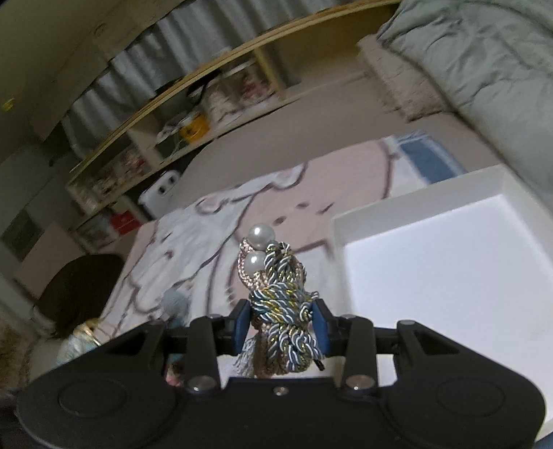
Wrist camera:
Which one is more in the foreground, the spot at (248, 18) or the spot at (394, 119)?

The spot at (394, 119).

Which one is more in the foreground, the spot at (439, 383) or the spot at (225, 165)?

The spot at (439, 383).

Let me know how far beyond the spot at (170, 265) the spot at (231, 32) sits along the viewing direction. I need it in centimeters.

52.5 centimetres.

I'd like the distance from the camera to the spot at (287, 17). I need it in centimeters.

100.7 centimetres.

